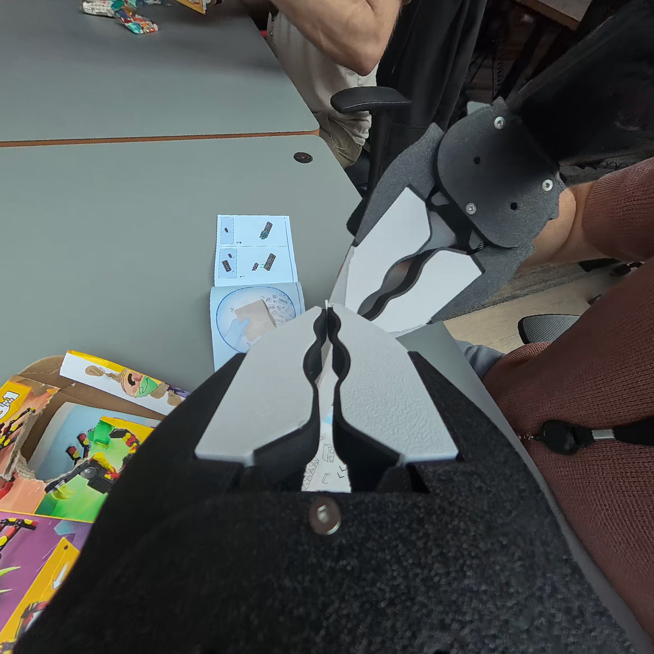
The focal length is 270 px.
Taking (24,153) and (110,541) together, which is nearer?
(110,541)

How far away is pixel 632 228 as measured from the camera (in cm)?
27.3

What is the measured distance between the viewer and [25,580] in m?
0.164

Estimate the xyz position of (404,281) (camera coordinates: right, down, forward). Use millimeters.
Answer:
(45, -27, 161)

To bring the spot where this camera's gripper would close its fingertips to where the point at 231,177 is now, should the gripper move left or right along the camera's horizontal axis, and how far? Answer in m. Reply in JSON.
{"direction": "left", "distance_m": 0.155}

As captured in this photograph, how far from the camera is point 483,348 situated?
0.502 m

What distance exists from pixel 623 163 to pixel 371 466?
11.897 feet

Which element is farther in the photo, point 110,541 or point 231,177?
point 231,177

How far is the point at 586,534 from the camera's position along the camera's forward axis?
24.9 centimetres

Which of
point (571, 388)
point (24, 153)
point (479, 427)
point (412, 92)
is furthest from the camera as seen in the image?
point (412, 92)

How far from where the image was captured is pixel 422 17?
76.1cm

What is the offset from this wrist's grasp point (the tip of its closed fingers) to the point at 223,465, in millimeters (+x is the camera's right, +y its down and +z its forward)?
(-23, 40, -82)

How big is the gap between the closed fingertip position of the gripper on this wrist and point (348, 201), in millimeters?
380

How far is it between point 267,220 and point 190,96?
380 mm

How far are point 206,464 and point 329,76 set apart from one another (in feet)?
3.229

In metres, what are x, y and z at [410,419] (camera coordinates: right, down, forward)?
(0.022, 0.024, 0.072)

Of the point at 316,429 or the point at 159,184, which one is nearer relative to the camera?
the point at 316,429

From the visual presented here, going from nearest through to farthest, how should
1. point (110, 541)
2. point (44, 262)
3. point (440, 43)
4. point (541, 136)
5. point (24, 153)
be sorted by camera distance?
1. point (110, 541)
2. point (541, 136)
3. point (44, 262)
4. point (24, 153)
5. point (440, 43)

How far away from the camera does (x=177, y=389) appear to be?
0.841 ft

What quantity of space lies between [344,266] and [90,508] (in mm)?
233

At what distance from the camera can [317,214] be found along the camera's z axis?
1.428 ft

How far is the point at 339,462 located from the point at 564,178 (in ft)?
9.107

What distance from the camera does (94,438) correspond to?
0.203 meters

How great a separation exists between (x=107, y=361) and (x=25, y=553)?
140 mm

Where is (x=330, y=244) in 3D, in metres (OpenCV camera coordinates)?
(0.005, -0.122, 0.407)

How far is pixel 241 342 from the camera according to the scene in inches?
11.63

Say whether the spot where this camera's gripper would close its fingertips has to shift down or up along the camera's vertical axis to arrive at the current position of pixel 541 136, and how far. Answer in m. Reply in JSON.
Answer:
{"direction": "up", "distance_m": 0.084}
